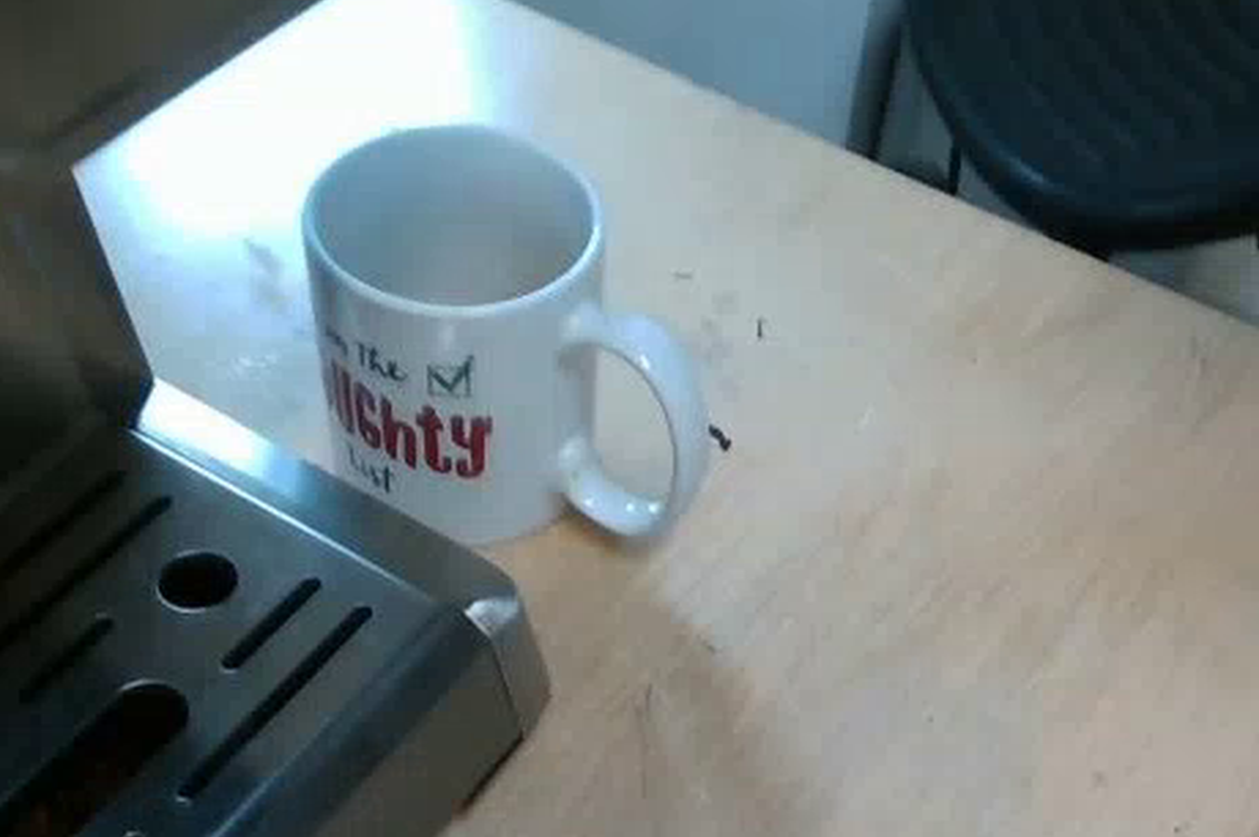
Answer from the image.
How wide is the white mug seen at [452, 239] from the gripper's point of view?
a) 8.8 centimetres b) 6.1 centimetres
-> a)
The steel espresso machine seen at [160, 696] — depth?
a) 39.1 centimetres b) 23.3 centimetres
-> a)
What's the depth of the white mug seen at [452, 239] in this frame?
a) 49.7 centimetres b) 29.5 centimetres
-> a)
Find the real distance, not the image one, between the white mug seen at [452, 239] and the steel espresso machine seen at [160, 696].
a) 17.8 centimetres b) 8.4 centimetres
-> a)
